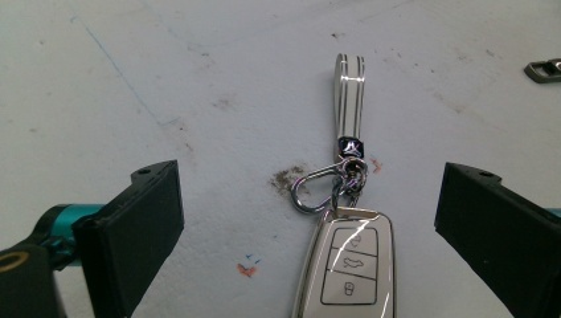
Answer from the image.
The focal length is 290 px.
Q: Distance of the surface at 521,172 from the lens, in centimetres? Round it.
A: Roughly 19 centimetres.
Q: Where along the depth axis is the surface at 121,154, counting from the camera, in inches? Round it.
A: Roughly 7 inches.
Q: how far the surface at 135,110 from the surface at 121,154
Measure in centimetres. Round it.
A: Roughly 4 centimetres.
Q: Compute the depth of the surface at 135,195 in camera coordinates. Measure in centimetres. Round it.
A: Roughly 7 centimetres.
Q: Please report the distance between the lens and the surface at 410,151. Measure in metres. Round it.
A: Roughly 0.19 metres.
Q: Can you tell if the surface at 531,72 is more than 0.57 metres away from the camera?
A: No.
